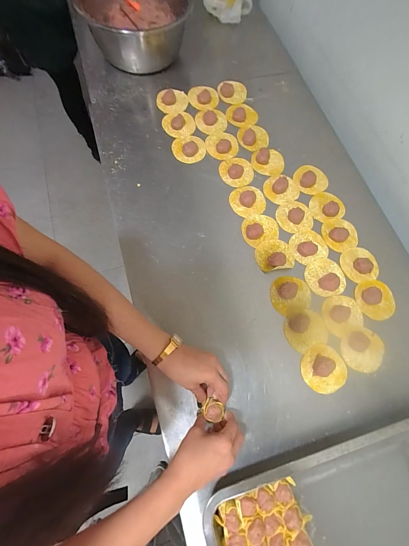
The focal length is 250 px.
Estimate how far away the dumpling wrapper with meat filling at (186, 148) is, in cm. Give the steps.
Opposite edges: (171, 150), (206, 150)
Actual span ≈ 8.5 cm
Apparent span = 206 - 171 = 35 px
Depth = focal length * actual span / apparent span = 250 * 8.5 / 35 = 60.7 cm
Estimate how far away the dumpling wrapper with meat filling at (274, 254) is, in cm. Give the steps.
Opposite edges: (254, 256), (293, 256)
Actual span ≈ 8.3 cm
Apparent span = 293 - 254 = 39 px
Depth = focal length * actual span / apparent span = 250 * 8.3 / 39 = 53.2 cm
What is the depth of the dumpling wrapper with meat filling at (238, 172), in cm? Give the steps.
Opposite edges: (218, 172), (254, 172)
Actual span ≈ 8.5 cm
Apparent span = 254 - 218 = 36 px
Depth = focal length * actual span / apparent span = 250 * 8.5 / 36 = 59.0 cm
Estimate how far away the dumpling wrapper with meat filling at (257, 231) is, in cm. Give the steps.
Opposite edges: (241, 231), (278, 231)
Actual span ≈ 8.2 cm
Apparent span = 278 - 241 = 37 px
Depth = focal length * actual span / apparent span = 250 * 8.2 / 37 = 55.4 cm
